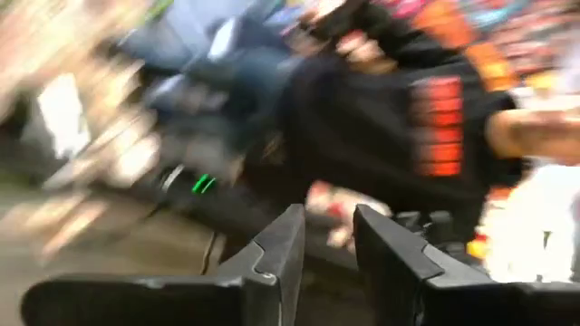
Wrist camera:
Q1. Looking at this photo, what's the depth of pixel (59, 292)? Answer in a sentence.
A1. It's 3.6 cm away.

Q2. Is pixel (210, 201) at a shallower depth than pixel (522, 81)?
A2. yep

Q3. Between pixel (7, 89) and pixel (362, 261), which is at greater depth? Answer in a sentence.
A3. Pixel (7, 89) is the more distant one.

Q4. Determine whether pixel (130, 39) is positioned farther from the camera than pixel (61, 160).
A4. yep

